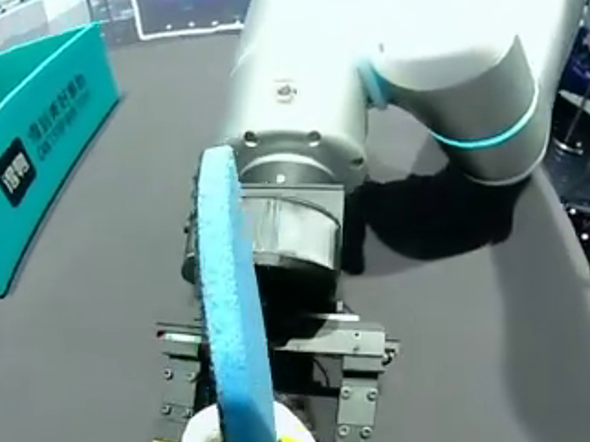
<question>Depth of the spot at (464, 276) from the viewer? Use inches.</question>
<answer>approx. 12.8 in</answer>
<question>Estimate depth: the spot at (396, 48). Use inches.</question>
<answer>approx. 8.5 in</answer>
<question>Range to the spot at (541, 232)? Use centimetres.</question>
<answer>approx. 36.5 cm</answer>
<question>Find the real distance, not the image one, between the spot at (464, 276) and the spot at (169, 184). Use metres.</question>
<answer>approx. 0.311 m</answer>
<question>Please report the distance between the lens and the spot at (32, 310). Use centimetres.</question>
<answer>approx. 29.5 cm</answer>
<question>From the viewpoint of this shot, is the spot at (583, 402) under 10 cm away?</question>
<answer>no</answer>
